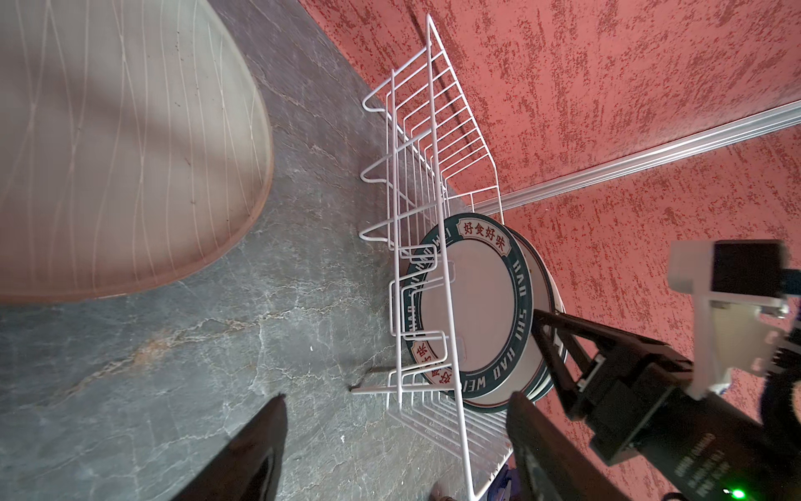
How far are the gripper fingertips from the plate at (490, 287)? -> The gap is 0.210 m.
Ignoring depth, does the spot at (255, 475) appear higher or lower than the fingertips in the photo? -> In the photo, the spot at (255, 475) appears lower than the fingertips.
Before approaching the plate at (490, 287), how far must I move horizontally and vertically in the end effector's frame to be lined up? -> Move the gripper 0.094 m right and 0.073 m down.
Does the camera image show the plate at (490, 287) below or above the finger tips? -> The plate at (490, 287) appears above the finger tips in the camera image.
